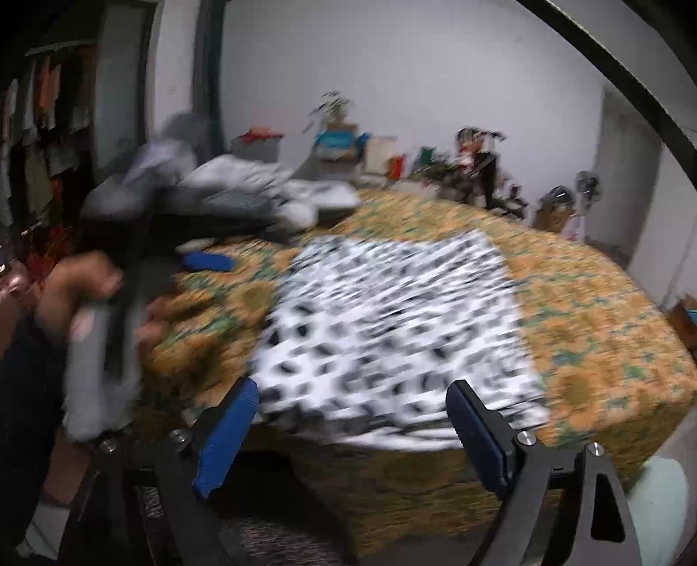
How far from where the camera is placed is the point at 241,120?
7.389 feet

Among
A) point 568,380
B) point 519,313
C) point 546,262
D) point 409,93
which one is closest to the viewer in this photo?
point 568,380

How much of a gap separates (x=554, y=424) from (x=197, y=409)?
0.293m

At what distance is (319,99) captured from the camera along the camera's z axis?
2.103 metres

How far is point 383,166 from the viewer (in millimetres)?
2164

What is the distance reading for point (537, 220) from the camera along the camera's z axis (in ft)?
8.087

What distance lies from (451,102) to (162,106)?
2.560 meters

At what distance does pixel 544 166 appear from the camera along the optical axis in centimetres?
215.2

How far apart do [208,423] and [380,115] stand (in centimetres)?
260.2

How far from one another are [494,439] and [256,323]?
21.9cm

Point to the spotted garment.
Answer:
[392,323]

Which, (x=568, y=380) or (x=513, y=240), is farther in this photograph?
(x=513, y=240)

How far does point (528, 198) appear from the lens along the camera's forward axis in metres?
2.389

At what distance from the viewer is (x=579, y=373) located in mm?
204

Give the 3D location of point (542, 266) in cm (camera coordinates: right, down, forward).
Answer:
(34.5, -3.6, 39.9)

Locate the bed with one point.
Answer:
[616,332]

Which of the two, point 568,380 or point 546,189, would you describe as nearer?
point 568,380

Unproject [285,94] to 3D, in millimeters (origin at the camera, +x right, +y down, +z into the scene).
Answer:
(-583, -1787, 2089)

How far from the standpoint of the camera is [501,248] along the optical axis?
425mm
